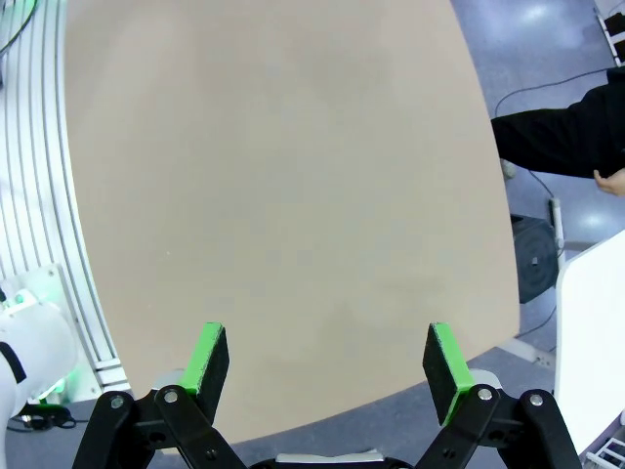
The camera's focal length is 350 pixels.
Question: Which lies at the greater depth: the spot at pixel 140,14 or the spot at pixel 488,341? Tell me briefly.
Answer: The spot at pixel 488,341 is more distant.

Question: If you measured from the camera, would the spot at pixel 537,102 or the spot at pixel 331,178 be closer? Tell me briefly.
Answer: That's the spot at pixel 331,178.

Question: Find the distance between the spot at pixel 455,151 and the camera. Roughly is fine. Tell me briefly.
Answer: Roughly 48 cm from the viewpoint.

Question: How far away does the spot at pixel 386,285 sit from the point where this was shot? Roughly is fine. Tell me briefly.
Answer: 46 cm, roughly.

